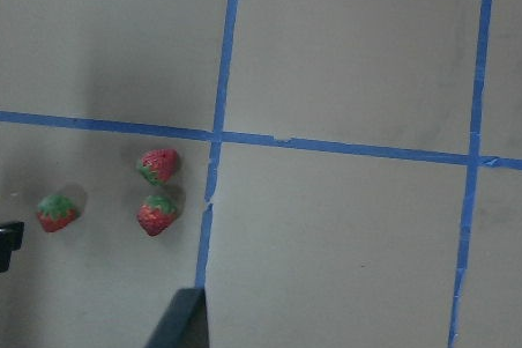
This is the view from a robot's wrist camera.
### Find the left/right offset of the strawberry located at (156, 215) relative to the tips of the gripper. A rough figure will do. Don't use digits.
Seventeen centimetres to the left

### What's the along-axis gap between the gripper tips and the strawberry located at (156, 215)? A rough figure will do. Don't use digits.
Thirty-one centimetres

